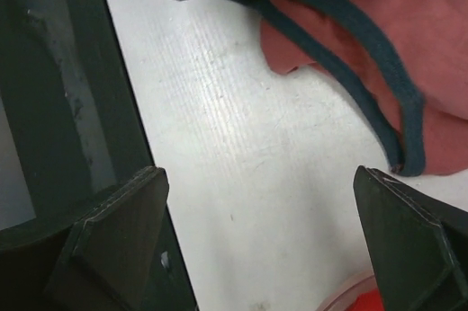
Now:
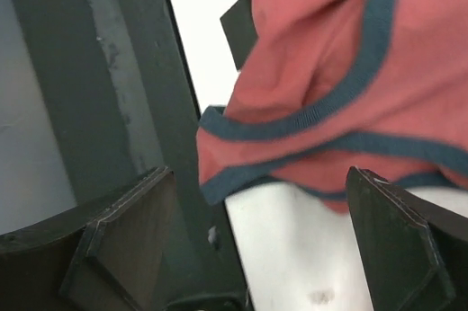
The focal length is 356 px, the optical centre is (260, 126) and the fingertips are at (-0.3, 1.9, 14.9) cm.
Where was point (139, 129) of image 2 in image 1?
[100, 169]
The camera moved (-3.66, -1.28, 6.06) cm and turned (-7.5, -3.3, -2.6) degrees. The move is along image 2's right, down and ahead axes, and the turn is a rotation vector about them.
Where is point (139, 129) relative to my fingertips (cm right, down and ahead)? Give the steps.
Same point in image 1: (100, 169)
Lens distortion: small, but the point shifts too little to triangulate reliably
Depth by eye ~ 28.8 cm
Right of the camera = (x - centre x) * depth / focal length = (139 - 260) * 28.8 / 356 = -9.8 cm
Down from the camera = (y - centre y) * depth / focal length = (129 - 126) * 28.8 / 356 = 0.2 cm
Offset = (right, down, depth) - fingertips = (-9.8, 0.2, 28.8) - (-0.3, 1.9, 14.9) = (-9.5, -1.7, 13.9) cm
If I closed now, would that point be between the fingertips? no
